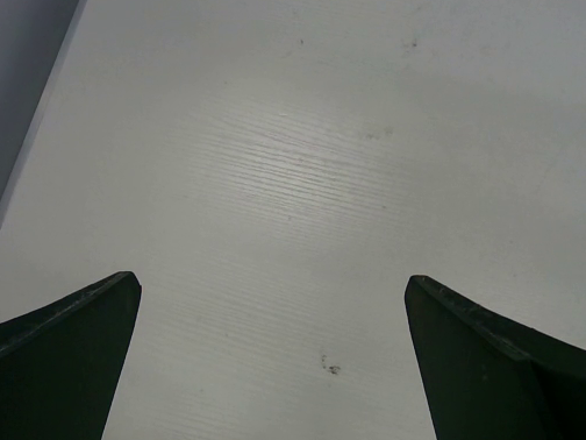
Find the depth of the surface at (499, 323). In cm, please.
10.0 cm.
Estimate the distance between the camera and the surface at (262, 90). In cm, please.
37.5 cm.
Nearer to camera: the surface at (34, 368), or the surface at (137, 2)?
The surface at (34, 368).
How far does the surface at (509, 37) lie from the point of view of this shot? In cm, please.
38.3 cm.
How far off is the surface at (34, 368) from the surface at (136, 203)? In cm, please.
28.2 cm.
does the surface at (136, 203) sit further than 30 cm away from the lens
Yes.
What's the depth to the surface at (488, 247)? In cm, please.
34.9 cm.
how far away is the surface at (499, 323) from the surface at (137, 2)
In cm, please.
40.1 cm.
